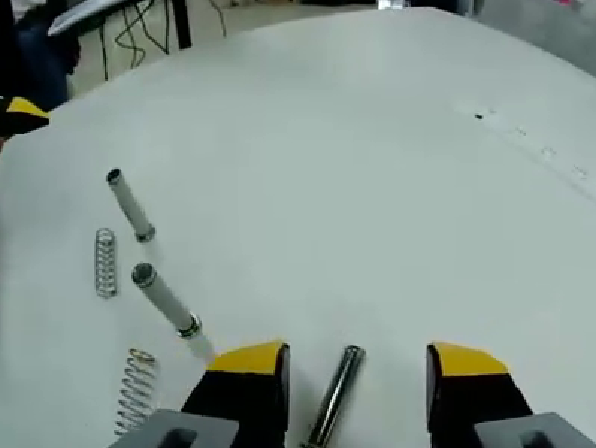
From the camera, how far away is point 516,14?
0.66 m

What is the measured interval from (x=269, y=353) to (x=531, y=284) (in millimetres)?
173

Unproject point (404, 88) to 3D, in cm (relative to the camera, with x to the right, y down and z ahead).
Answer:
(12.8, -16.9, 35.3)

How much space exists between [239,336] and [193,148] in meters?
0.19

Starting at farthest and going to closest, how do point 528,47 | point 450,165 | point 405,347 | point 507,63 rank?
1. point 528,47
2. point 507,63
3. point 450,165
4. point 405,347

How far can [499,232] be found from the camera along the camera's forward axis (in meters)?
0.20

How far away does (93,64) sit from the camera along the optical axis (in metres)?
2.52

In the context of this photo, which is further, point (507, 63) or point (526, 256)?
point (507, 63)

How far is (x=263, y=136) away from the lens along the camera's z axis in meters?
0.29

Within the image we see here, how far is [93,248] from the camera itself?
21.2cm

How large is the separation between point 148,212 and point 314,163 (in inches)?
5.56

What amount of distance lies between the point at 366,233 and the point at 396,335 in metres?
0.07

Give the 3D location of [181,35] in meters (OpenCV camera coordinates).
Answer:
(-0.326, -0.484, 0.687)

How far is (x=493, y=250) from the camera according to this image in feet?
0.61

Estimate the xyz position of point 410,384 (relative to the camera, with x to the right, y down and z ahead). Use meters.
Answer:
(0.053, 0.082, 0.137)

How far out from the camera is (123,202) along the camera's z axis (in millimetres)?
185

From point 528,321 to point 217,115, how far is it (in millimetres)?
339

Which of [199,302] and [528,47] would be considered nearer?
[199,302]

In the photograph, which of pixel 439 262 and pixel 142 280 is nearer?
pixel 142 280

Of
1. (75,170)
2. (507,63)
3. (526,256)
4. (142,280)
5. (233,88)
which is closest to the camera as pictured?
(142,280)

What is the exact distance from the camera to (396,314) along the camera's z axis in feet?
0.54

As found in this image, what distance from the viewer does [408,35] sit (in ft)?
1.74

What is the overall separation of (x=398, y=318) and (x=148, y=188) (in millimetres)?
220
